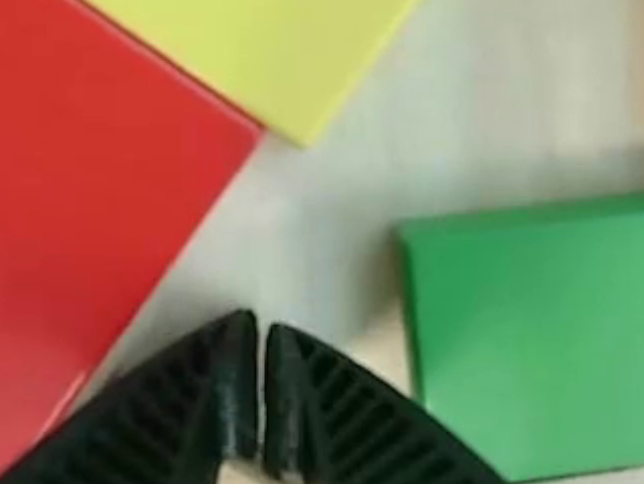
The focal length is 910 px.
Operator: Give the 3D distance separating point (x=39, y=47) and point (x=25, y=361). Answer in a sentence.
Robot: That's roughly 3.8 cm.
Operator: Please tell me the depth of the green square near (x=550, y=329) as seen from the camera. Answer in a sentence.
Robot: It's about 11.5 cm away.
Operator: Need depth of point (x=531, y=460) from the camera. Tell me briefly.
Robot: Approximately 12.0 cm.
Operator: In this picture, how far from the camera is point (x=344, y=63)? Tell me briefly.
Robot: Around 10.3 cm.
Operator: what depth is point (x=406, y=279) at
Tell me briefly.
Robot: Maybe 11.3 cm.
